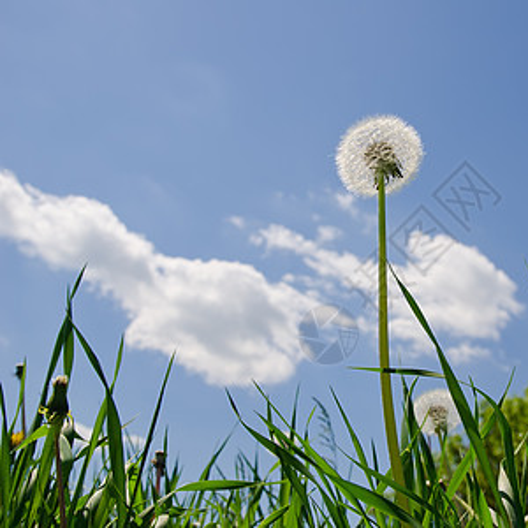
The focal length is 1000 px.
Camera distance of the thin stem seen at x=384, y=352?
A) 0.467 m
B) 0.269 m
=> A) 0.467 m
